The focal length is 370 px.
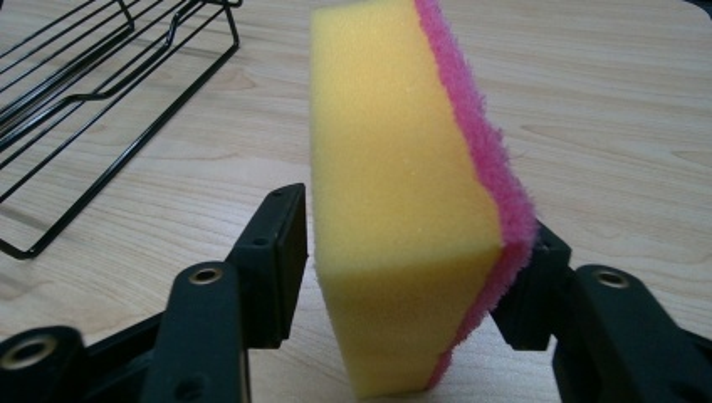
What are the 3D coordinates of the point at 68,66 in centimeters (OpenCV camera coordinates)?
(-22.2, -10.6, 28.1)

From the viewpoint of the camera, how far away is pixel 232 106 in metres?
0.238

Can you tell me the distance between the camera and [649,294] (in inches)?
2.62

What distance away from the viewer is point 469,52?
25.8 cm

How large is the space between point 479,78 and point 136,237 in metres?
0.224

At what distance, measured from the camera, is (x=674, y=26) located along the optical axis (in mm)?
264

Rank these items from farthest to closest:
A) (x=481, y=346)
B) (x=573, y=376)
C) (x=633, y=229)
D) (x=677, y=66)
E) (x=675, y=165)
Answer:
(x=677, y=66), (x=675, y=165), (x=633, y=229), (x=481, y=346), (x=573, y=376)

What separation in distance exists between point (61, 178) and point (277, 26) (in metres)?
0.189

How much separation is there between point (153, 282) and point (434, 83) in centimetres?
15.8

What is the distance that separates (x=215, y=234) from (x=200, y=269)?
0.375 ft

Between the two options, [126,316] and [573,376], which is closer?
[573,376]

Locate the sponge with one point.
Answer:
[395,183]

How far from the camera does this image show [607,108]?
0.712 feet

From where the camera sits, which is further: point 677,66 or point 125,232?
point 677,66

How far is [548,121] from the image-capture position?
0.698 feet

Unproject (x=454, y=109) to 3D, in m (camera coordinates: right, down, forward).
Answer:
(0.017, -0.016, 0.062)

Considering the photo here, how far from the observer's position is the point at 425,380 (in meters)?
0.116

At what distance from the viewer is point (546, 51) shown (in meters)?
0.254
